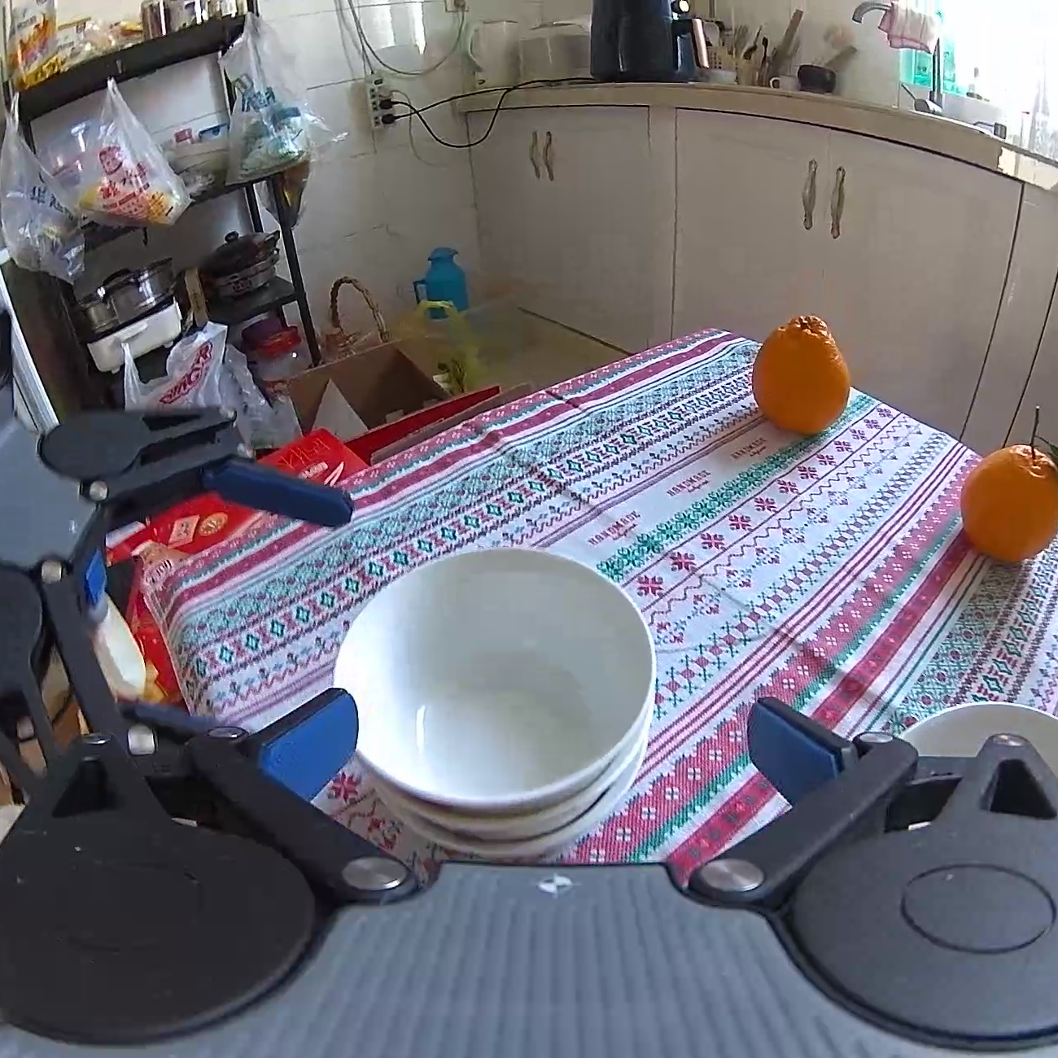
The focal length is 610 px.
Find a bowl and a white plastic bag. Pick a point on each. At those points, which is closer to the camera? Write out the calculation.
Bowl: pixel (500, 674), depth ≈ 24.6 cm
White plastic bag: pixel (129, 185), depth ≈ 81.3 cm
Comparison: 24.6 < 81.3
Closer to the camera: bowl
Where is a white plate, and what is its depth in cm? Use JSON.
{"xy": [957, 732], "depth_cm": 22.5}
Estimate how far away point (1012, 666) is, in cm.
28.6
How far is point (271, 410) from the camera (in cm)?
115.2
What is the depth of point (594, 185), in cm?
133.2
